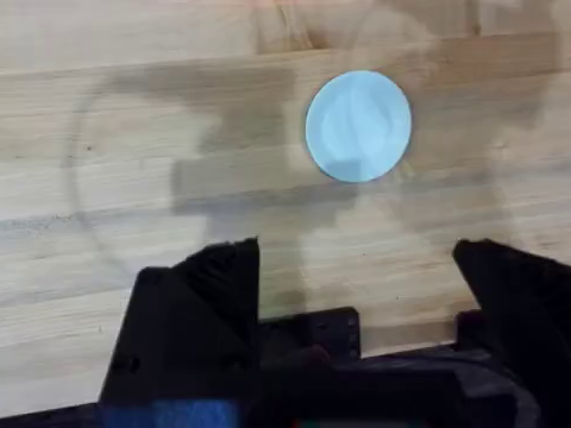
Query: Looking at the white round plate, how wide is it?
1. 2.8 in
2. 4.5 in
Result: 2. 4.5 in
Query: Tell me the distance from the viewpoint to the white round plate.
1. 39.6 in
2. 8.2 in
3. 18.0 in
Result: 3. 18.0 in
